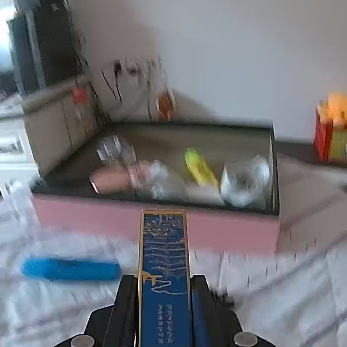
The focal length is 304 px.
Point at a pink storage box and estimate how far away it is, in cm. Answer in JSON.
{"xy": [232, 230], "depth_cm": 27.7}
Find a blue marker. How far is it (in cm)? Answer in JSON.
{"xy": [69, 269], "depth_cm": 27.7}
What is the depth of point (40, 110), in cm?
107.2
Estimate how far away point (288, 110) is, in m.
1.217
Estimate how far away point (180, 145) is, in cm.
49.1
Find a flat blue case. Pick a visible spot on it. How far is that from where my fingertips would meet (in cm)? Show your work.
Where the fingertips would meet: pixel (162, 292), depth: about 12.9 cm
Flat blue case: pixel (165, 300), depth: about 10.0 cm
Forward = object depth - fingertip depth = 10.0 - 12.9 = -2.9 cm
Right of the fingertips: about 0.1 cm
Down from the fingertips: about -0.5 cm
Straight-line distance = sqrt(forward^2 + right^2 + down^2) = sqrt((-2.9)^2 + 0.1^2 + (-0.5)^2) = 2.9 cm
